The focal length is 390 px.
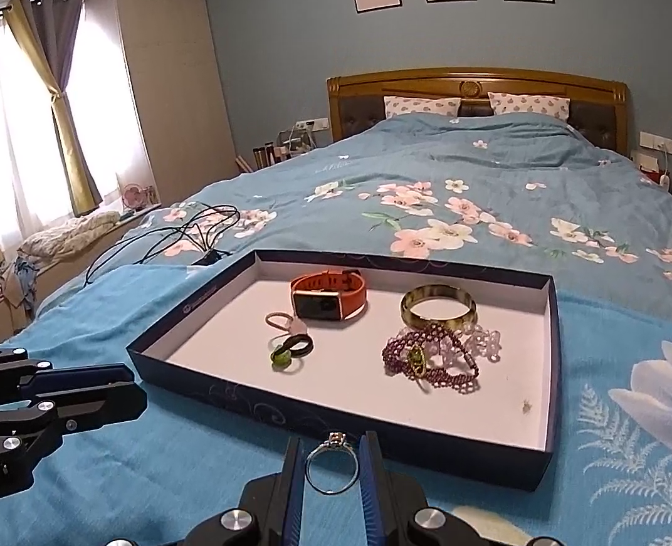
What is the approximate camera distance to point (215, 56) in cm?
263.3

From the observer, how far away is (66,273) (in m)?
1.821

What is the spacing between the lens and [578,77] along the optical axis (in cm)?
160.0

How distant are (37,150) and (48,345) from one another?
238.7 cm

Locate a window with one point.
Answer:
(0, 120)

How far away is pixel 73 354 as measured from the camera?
0.331 metres

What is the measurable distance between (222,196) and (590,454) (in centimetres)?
127.5

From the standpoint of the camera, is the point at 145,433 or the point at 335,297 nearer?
the point at 145,433

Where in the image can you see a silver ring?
[331, 465]

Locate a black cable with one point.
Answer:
(176, 233)

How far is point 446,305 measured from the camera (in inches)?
12.47

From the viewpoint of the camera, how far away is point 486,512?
0.147m

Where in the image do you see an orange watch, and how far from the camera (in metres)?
(327, 299), 0.309 metres

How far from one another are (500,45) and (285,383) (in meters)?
2.308

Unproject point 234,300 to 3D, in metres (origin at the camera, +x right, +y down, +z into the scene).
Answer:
(-0.102, 0.026, 0.380)

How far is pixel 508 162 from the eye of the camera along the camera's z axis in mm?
1335

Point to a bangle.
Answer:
[438,305]

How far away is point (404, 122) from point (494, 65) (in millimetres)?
690

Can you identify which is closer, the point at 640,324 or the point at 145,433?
the point at 145,433

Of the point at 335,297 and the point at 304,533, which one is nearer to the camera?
the point at 304,533

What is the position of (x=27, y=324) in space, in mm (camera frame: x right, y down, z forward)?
(-1667, 177, 1589)

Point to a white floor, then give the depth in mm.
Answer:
(540, 358), 240 mm

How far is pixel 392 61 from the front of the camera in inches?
84.09
